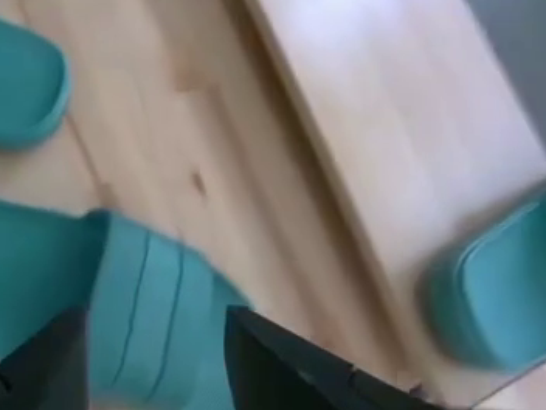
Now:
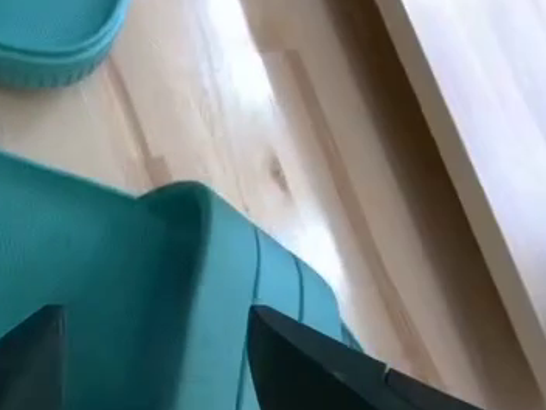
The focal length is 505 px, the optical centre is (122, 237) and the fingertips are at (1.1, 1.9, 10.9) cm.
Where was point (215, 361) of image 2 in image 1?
[112, 311]
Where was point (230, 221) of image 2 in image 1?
[125, 230]
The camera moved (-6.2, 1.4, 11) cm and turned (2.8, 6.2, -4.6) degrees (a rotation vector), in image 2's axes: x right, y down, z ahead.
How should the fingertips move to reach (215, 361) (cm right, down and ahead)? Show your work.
In image 1: (112, 311)
Lens distortion: small
Corrected for the turn = (112, 311) rotated by (-2.8, -6.2, 4.6) degrees = (50, 334)
Parallax in x = 50 - 215 = -165 px
Pixels from centre = 50 - 122 = -72 px
Depth = (focal length × move right - pixels from centre × move ahead) / parallax = (505 × (-6.2) - (-72) × 11) / (-165) = (-3131 - (-792)) / (-165) = -2339 / (-165) = 14.2 cm
Right of the camera = (x - centre x) × depth / focal length = (215 - 122) × 14.2 / 505 = 2.6 cm
Down from the camera = (y - centre y) × depth / focal length = (361 - 237) × 14.2 / 505 = 3.5 cm
From the fingertips = (right, down, depth) - fingertips = (2.6, 3.5, 14.2) - (1.1, 1.9, 10.9) = (1.5, 1.6, 3.3) cm
Between the fingers? no
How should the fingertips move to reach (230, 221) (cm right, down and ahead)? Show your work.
In image 1: (125, 230)
Lens distortion: small
Corrected for the turn = (125, 230) rotated by (-2.8, -6.2, 4.6) degrees = (70, 253)
Parallax in x = 70 - 230 = -160 px
Pixels from centre = 70 - 122 = -52 px
Depth = (focal length × move right - pixels from centre × move ahead) / parallax = (505 × (-6.2) - (-52) × 11) / (-160) = (-3131 - (-572)) / (-160) = -2559 / (-160) = 16.0 cm
Right of the camera = (x - centre x) × depth / focal length = (230 - 122) × 16.0 / 505 = 3.4 cm
Down from the camera = (y - centre y) × depth / focal length = (221 - 237) × 16.0 / 505 = -0.5 cm
From the fingertips = (right, down, depth) - fingertips = (3.4, -0.5, 16.0) - (1.1, 1.9, 10.9) = (2.3, -2.4, 5.1) cm
Between the fingers? no
